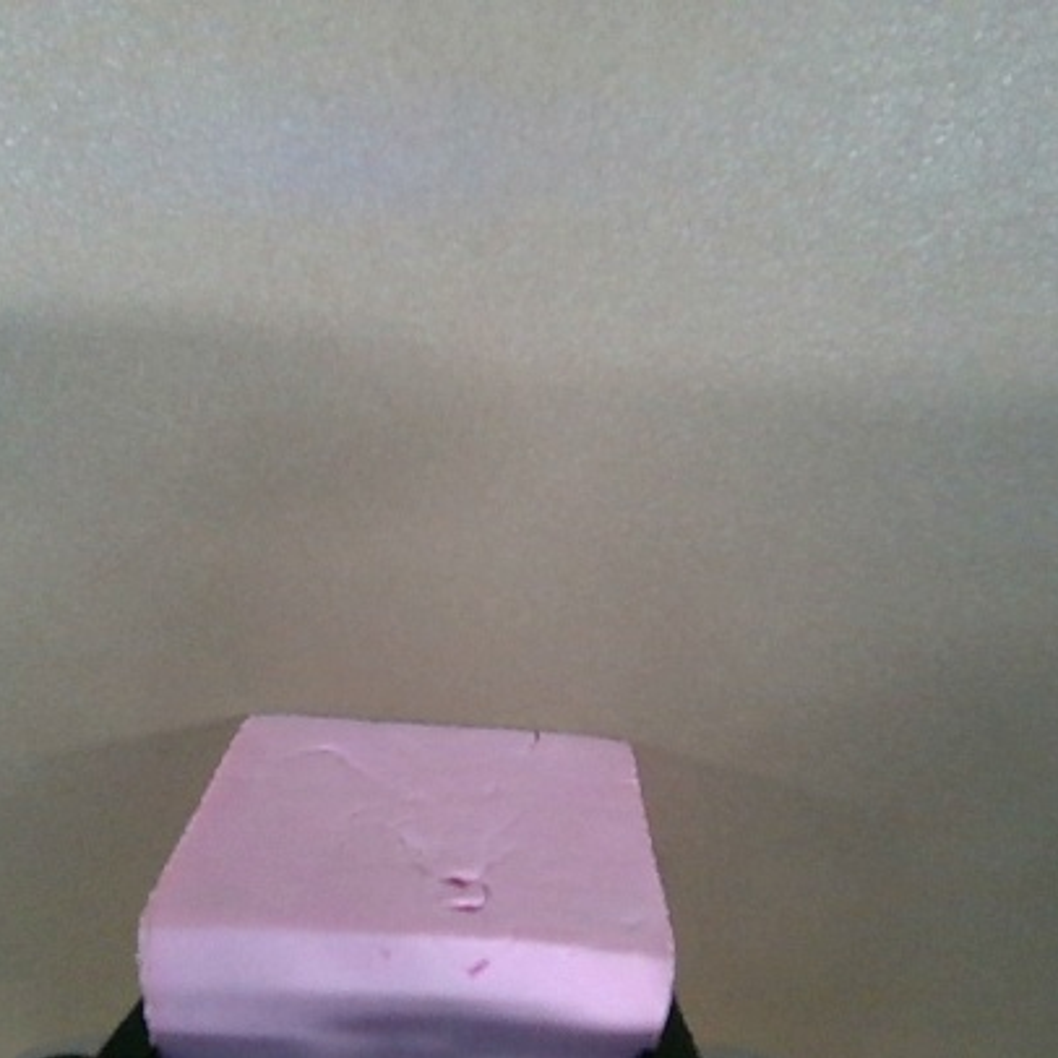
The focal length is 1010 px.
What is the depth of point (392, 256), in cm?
14.0
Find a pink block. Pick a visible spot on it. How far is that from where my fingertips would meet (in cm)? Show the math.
Where the fingertips would meet: pixel (419, 1018), depth ≈ 16.4 cm
Pink block: pixel (407, 931), depth ≈ 11.7 cm
Ahead = object depth − fingertip depth = 11.7 − 16.4 = -4.7 cm
Right of the fingertips ≈ 0.2 cm
Down from the fingertips ≈ -2.8 cm
Total distance = √(ahead² + right² + down²) = √((-4.7)² + 0.2² + (-2.8)²) = 5.5 cm
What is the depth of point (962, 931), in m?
0.178
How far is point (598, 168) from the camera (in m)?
0.136
